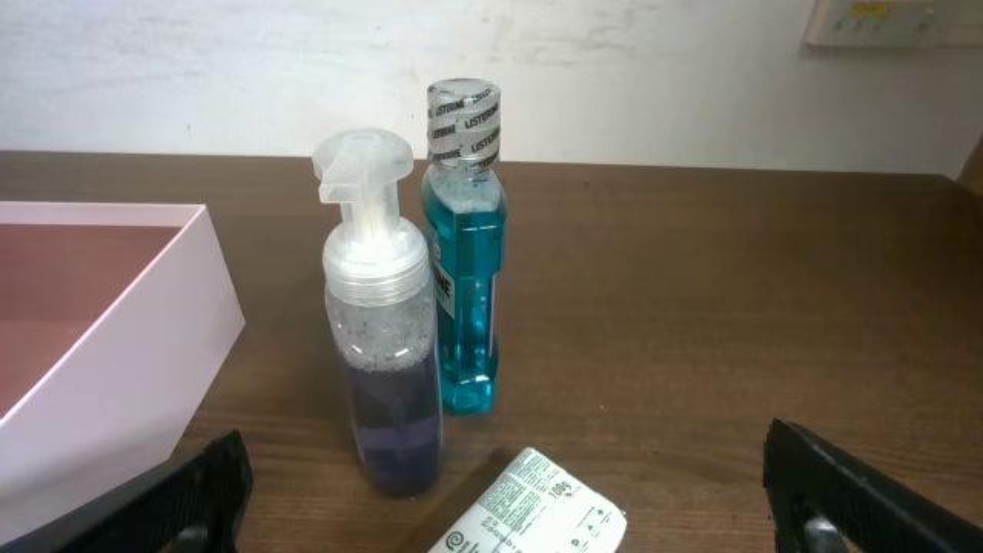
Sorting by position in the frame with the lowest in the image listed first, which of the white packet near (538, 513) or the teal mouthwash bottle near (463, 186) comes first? the white packet
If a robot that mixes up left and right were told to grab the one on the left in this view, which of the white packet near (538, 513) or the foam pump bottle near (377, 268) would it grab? the white packet
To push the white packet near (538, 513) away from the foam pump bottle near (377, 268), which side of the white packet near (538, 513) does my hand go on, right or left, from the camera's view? left
